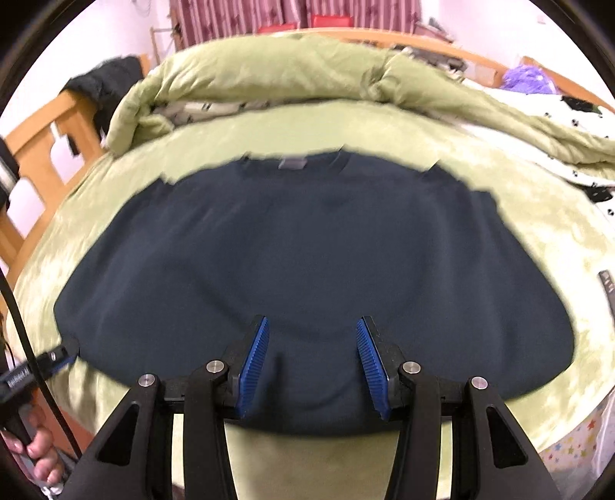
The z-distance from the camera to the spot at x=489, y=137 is 40.4 cm.
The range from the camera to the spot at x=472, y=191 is 25.7 cm.
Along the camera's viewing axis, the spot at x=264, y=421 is 13.1 cm out.
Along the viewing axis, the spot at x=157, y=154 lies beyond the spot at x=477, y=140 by 7.0 cm.
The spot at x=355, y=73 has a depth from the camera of 47.9 cm.
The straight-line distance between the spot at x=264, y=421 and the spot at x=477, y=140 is 63.4 cm.
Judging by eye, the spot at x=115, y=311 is 17.5 cm from the camera.
